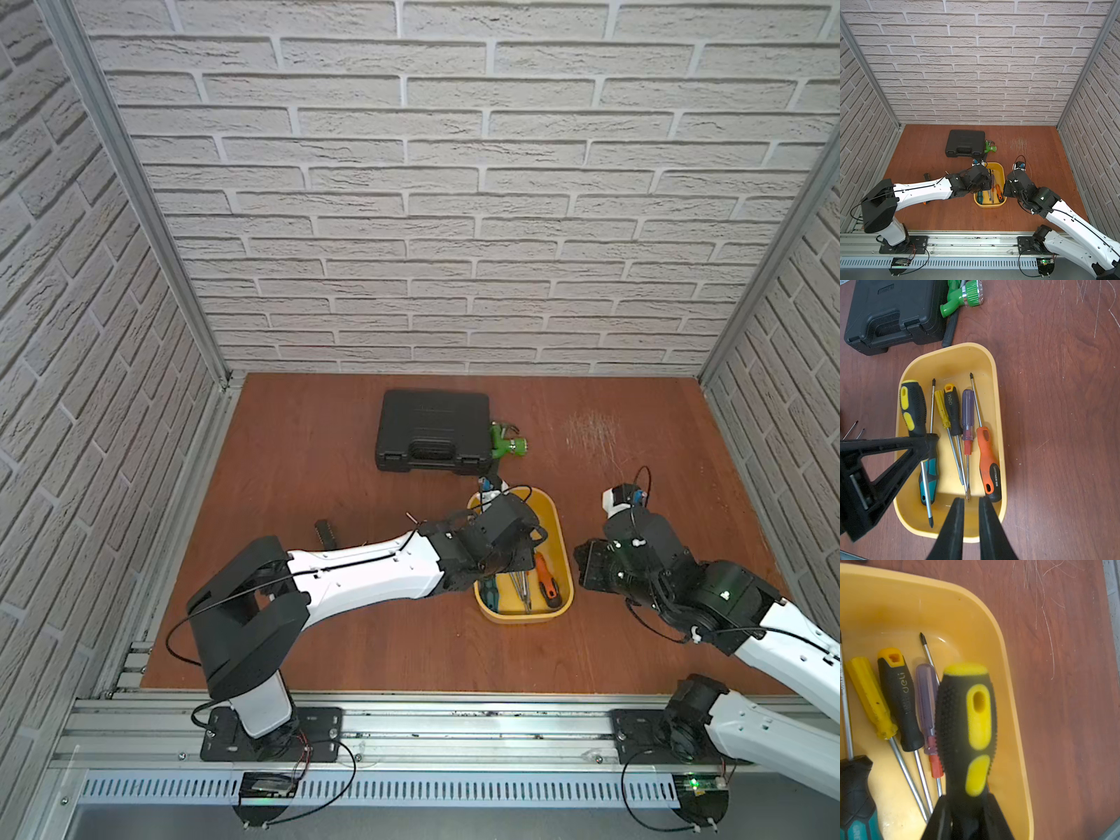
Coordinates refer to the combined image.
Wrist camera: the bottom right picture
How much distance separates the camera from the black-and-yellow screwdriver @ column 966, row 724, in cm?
Close to 5.7 cm.
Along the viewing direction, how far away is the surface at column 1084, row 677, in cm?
Approximately 36.9 cm.
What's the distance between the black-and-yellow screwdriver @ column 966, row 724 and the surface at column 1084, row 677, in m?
That's roughly 0.374 m.
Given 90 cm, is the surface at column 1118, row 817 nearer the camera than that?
yes
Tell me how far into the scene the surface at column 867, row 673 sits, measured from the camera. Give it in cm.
14.7 cm.
